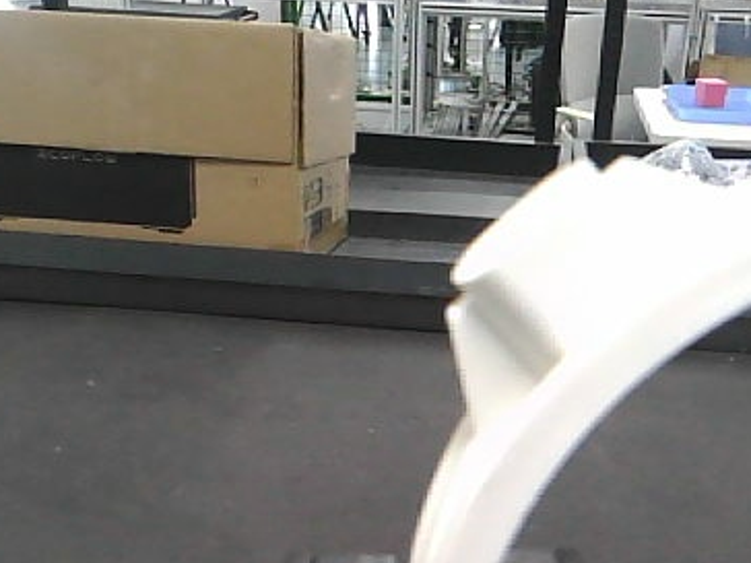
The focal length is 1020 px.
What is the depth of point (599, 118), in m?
1.896
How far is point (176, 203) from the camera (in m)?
1.024
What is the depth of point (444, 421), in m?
0.852
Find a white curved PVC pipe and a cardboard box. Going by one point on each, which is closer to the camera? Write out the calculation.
White curved PVC pipe: at (613, 265), depth ≈ 8.6 cm
Cardboard box: at (77, 124), depth ≈ 100.3 cm
Comparison: 8.6 < 100.3
Closer to the camera: white curved PVC pipe
